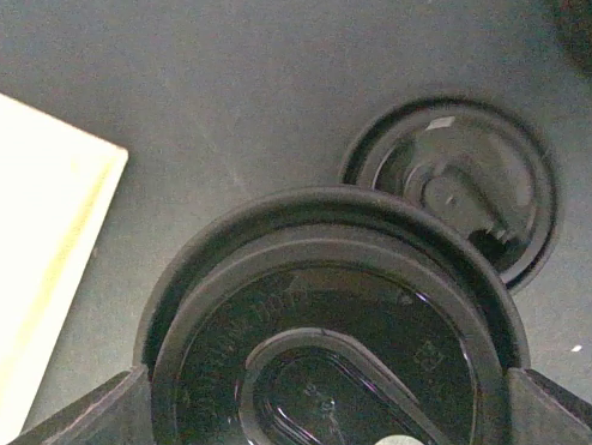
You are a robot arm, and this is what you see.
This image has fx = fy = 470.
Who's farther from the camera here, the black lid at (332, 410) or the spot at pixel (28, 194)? the spot at pixel (28, 194)
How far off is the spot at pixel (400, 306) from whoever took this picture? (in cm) 8.9 cm
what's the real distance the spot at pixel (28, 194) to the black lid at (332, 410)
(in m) 0.179 m
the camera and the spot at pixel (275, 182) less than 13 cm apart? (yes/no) no
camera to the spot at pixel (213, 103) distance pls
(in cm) 20.0 cm
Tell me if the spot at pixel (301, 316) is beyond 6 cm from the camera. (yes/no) yes
